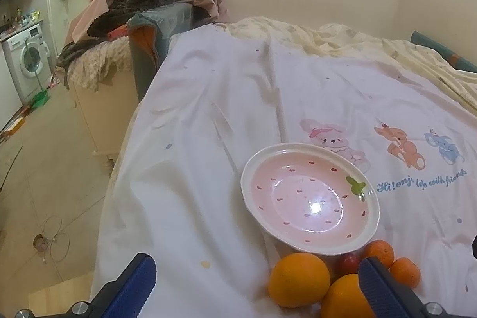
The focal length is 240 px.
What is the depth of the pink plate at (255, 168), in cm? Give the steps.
Real span ~ 19.7 cm
Opposite edges: (246, 162), (373, 235)
Apparent span = sqrt((373 - 246)**2 + (235 - 162)**2) = 146 px
Depth = focal length * real span / apparent span = 240 * 19.7 / 146 = 32.4 cm
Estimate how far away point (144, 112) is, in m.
0.396
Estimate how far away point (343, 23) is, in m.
1.343
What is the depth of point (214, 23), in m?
0.840
